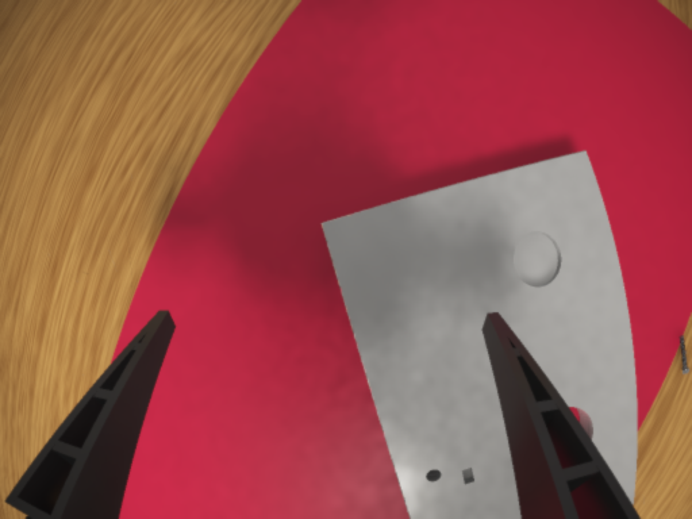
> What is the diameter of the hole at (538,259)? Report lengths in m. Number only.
0.02
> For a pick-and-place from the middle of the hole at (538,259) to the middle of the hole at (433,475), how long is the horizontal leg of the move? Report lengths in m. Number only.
0.10
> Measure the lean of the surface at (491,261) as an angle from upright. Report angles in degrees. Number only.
90
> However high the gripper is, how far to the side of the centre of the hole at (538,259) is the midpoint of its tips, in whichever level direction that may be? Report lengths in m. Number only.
0.08
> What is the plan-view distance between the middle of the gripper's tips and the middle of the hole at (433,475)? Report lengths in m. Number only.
0.08
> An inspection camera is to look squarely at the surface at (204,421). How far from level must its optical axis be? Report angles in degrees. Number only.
90
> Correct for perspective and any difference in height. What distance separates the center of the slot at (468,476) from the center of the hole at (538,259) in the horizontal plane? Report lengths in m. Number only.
0.10
